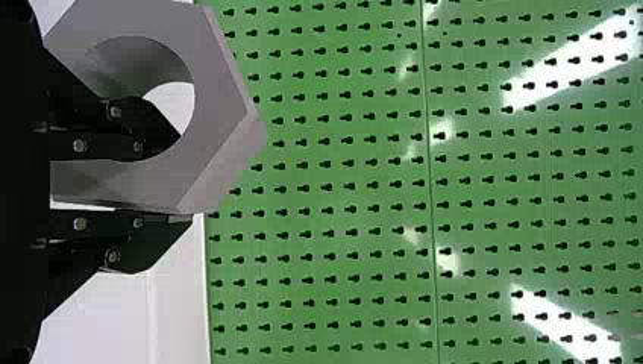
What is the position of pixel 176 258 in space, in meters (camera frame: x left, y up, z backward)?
(0.285, -0.143, -0.636)

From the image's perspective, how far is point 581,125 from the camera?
2.405 ft

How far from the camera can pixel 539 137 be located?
73.4 centimetres

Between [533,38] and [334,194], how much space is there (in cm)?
57.9

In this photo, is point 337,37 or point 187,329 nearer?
point 187,329

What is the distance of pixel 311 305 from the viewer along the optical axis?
0.771 metres

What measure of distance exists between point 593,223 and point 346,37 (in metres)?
0.699

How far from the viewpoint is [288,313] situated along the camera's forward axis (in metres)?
0.741

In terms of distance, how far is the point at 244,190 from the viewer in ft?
2.468

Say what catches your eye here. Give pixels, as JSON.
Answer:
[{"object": "hex nut", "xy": [220, 97]}]

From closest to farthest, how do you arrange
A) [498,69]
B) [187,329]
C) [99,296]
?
[99,296] < [187,329] < [498,69]

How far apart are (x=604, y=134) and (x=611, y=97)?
0.085 m

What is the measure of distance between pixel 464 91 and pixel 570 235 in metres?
0.402

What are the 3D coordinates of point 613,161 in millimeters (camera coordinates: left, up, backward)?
(-653, 53, -727)

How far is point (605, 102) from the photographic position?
0.733 metres

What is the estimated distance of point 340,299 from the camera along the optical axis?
73.8 centimetres

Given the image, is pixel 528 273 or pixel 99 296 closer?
pixel 99 296

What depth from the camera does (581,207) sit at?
0.727m
